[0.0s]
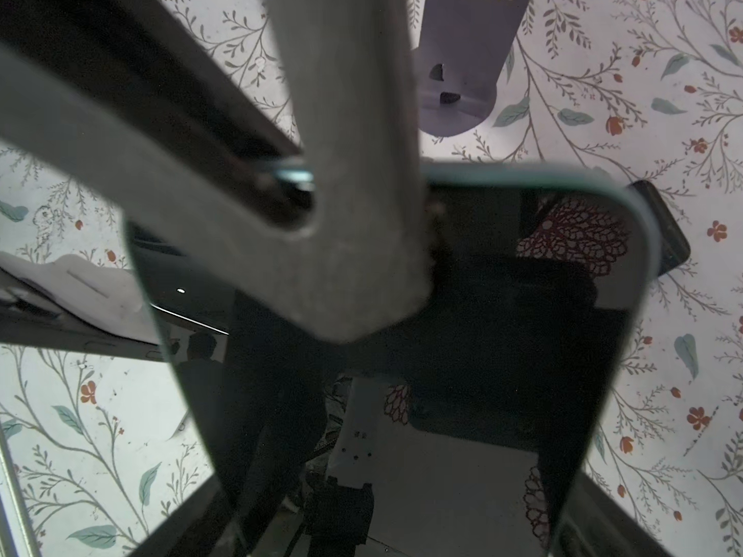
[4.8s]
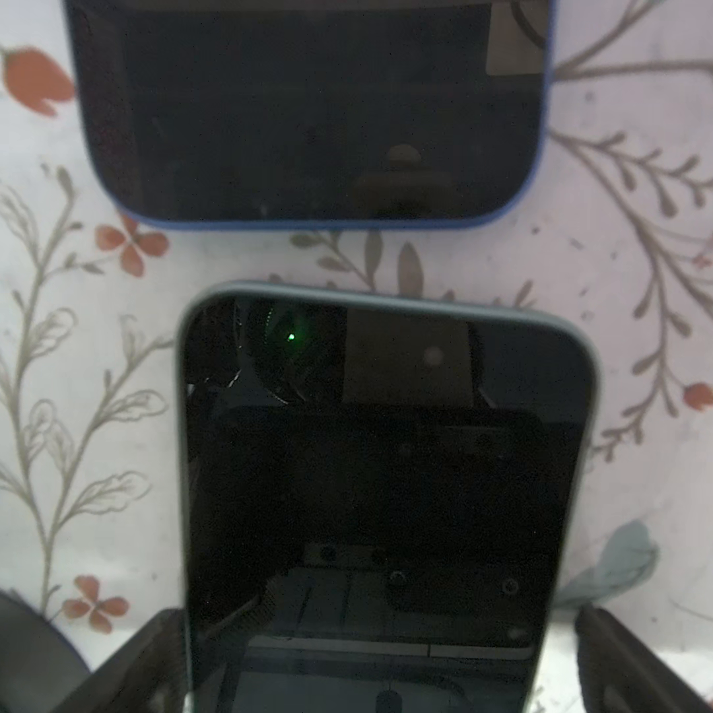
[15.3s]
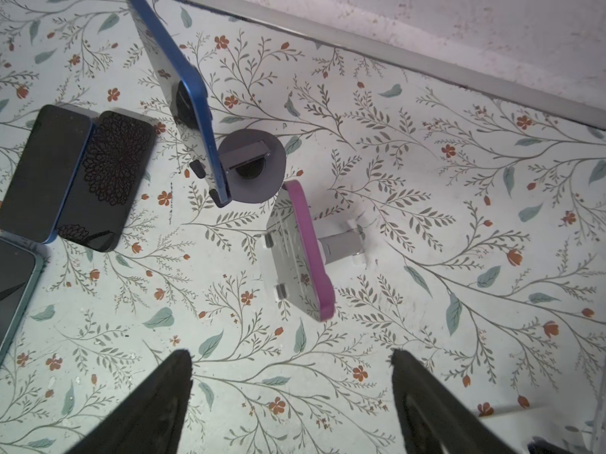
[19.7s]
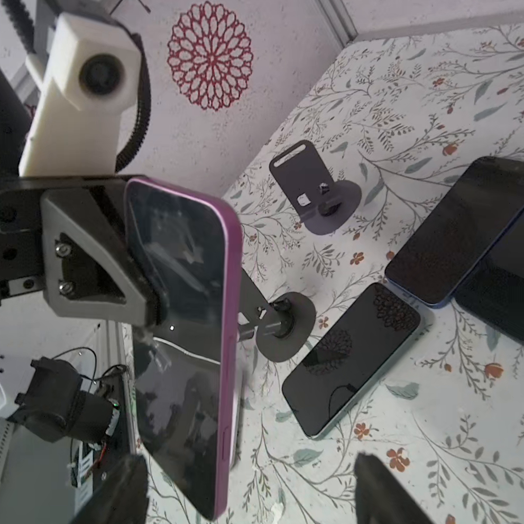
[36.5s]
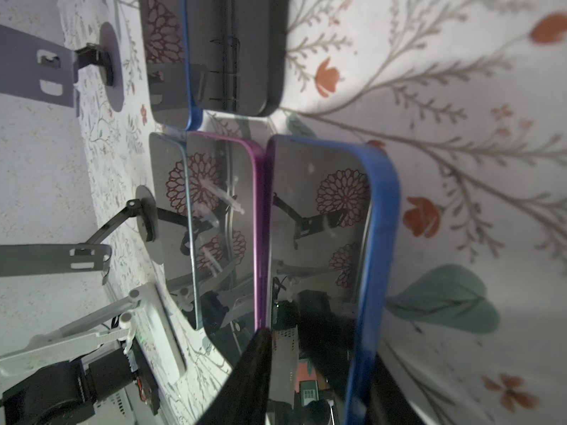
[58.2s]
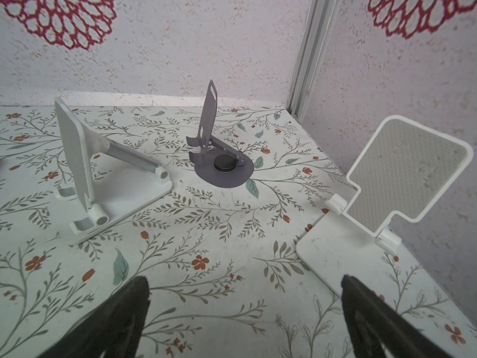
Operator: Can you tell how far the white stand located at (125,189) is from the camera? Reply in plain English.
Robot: By my estimate, the white stand located at (125,189) is 8.9 in from the camera.
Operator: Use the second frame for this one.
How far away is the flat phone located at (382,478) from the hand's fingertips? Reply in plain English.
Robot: Measured at the fingertips, my distance to the flat phone located at (382,478) is 1.3 in.
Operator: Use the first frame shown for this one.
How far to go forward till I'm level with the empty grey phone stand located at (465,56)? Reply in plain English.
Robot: The approach depth from the fingertips to the empty grey phone stand located at (465,56) is about 7.9 in.
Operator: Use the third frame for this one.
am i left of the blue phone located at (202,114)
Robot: no
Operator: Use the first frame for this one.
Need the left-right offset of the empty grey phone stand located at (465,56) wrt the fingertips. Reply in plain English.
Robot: Laterally, the empty grey phone stand located at (465,56) lies away from the gripper tips by 1.8 in to the right.
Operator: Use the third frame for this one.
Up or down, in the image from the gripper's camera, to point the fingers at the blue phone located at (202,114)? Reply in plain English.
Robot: For the fingers to point right at the blue phone located at (202,114), the wrist-cam view says move up.
